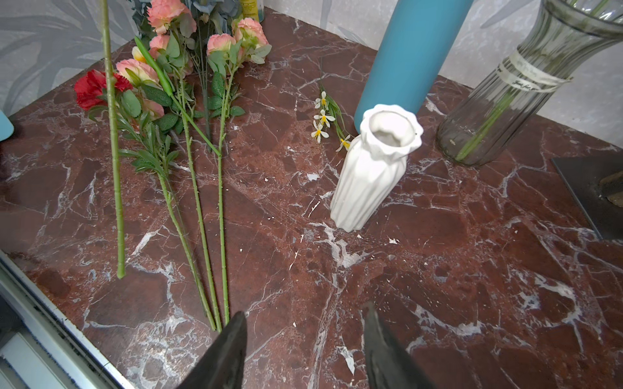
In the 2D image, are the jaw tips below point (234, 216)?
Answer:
Yes.
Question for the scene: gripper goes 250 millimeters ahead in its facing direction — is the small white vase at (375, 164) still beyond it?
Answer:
No.
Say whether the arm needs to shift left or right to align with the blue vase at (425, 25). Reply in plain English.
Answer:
The lateral correction needed for the blue vase at (425, 25) is to the right.
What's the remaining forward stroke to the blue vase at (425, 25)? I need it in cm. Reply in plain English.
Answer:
The remaining forward travel before the fingers are even with the blue vase at (425, 25) is 23.2 centimeters.
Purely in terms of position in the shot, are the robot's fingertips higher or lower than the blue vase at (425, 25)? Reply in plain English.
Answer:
In the shot, the robot's fingertips appear lower than the blue vase at (425, 25).
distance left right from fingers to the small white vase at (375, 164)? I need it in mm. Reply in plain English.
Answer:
The sideways correction needed to align the end effector with the small white vase at (375, 164) is 62 millimeters to the right.
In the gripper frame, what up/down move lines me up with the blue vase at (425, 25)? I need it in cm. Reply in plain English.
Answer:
For the arm to point straight at the blue vase at (425, 25), its up/down shift in the gripper frame is 13.8 centimeters up.
